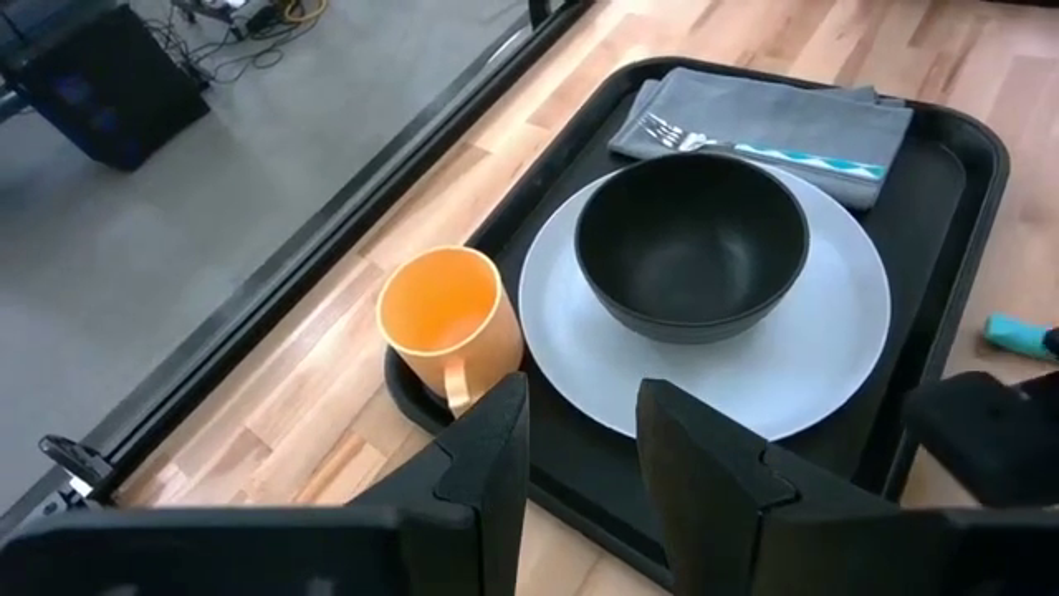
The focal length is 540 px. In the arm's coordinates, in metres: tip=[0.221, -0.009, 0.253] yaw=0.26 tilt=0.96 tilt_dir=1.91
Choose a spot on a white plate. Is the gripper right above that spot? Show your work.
White plate: pixel (781, 373)
Where the gripper would land: (604, 579)
Error right in the picture: about 0.129 m
Error up in the picture: about 0.121 m
Picture right, in the arm's axes = (cos(yaw), sin(yaw)) = (cos(0.26), sin(0.26)) = (0.966, 0.257)
Picture up, in the arm's axes = (-sin(yaw), cos(yaw)) = (-0.257, 0.966)
Move = error right * picture right + error up * picture up = 0.129 * (0.966, 0.257) + 0.121 * (-0.257, 0.966) = (0.094, 0.150) m
Target = tip + move = (0.221, -0.009) + (0.094, 0.150) = (0.315, 0.141) m
Length of the move = sqrt(0.094^2 + 0.150^2) = 0.177 m
Lined up (within 0.02 m)? 0.177 >= 0.02, so no
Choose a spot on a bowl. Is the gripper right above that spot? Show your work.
Bowl: pixel (692, 229)
Where the gripper would land: (604, 579)
Error right in the picture: about 0.089 m
Error up in the picture: about 0.244 m
Picture right, in the arm's axes = (cos(yaw), sin(yaw)) = (cos(0.26), sin(0.26)) = (0.966, 0.257)
Picture up, in the arm's axes = (-sin(yaw), cos(yaw)) = (-0.257, 0.966)
Move = error right * picture right + error up * picture up = 0.089 * (0.966, 0.257) + 0.244 * (-0.257, 0.966) = (0.023, 0.259) m
Target = tip + move = (0.221, -0.009) + (0.023, 0.259) = (0.244, 0.250) m
Length of the move = sqrt(0.023^2 + 0.259^2) = 0.260 m
Lined up (within 0.02 m)? 0.260 >= 0.02, so no
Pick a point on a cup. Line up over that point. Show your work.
Cup: pixel (442, 308)
Where the gripper would land: (604, 579)
Error right in the picture: about -0.106 m
Error up in the picture: about 0.179 m
Picture right, in the arm's axes = (cos(yaw), sin(yaw)) = (cos(0.26), sin(0.26)) = (0.966, 0.257)
Picture up, in the arm's axes = (-sin(yaw), cos(yaw)) = (-0.257, 0.966)
Move = error right * picture right + error up * picture up = -0.106 * (0.966, 0.257) + 0.179 * (-0.257, 0.966) = (-0.148, 0.146) m
Target = tip + move = (0.221, -0.009) + (-0.148, 0.146) = (0.073, 0.137) m
Length of the move = sqrt((-0.148)^2 + 0.146^2) = 0.208 m
Lined up before moving (within 0.02 m)? 0.208 >= 0.02, so no
